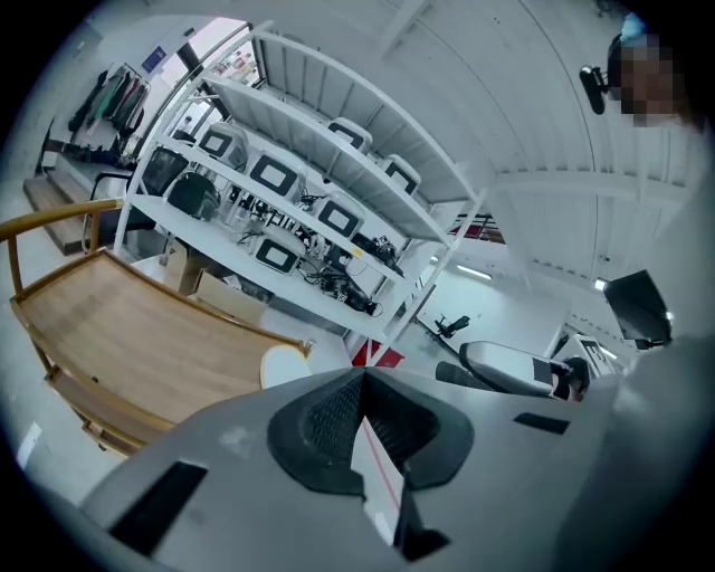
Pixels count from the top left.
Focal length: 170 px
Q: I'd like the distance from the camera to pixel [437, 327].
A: 472 cm
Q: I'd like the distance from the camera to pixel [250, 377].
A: 28 cm
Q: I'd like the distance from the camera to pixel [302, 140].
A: 86 cm
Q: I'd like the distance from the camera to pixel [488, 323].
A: 377 cm
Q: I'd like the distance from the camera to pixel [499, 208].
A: 188 cm
